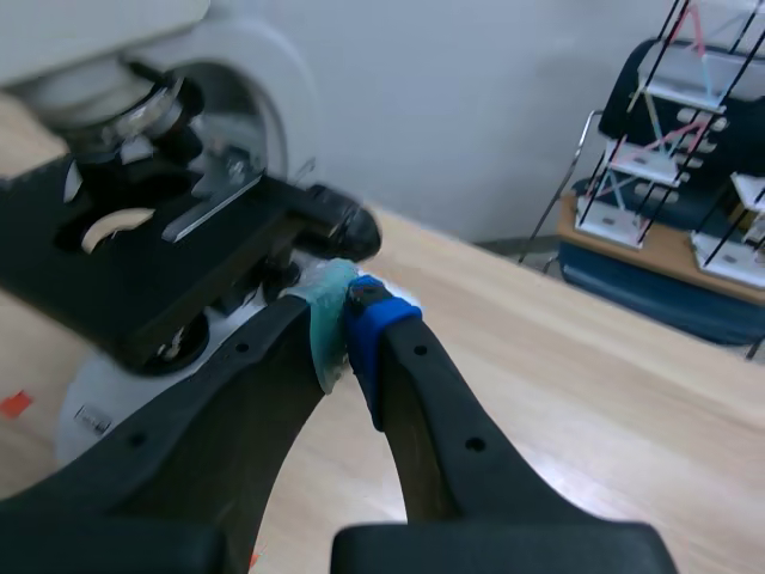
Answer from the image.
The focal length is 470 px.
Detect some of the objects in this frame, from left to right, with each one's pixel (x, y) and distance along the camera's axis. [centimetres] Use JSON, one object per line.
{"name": "red paper piece", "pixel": [12, 407], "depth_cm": 35.3}
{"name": "white microscope", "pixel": [185, 193], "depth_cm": 26.8}
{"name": "dark blue chair", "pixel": [704, 313], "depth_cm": 105.0}

